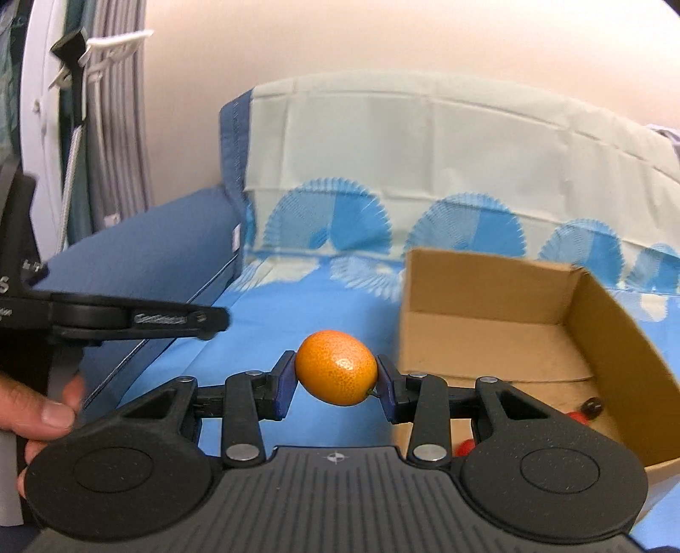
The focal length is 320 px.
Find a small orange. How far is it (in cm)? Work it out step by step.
Pixel: (336, 367)
Opposite edges: (317, 398), (353, 338)
Span in pixels = sqrt((353 - 317)^2 + (398 - 338)^2) = 70 px
True span: about 2.9 cm
Depth = focal length * true span / span in pixels = 320 * 2.9 / 70 = 13.3 cm
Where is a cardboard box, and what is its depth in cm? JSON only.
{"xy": [536, 325], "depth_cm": 42.0}
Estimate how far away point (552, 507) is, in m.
0.035
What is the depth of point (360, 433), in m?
0.315
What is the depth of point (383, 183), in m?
0.615
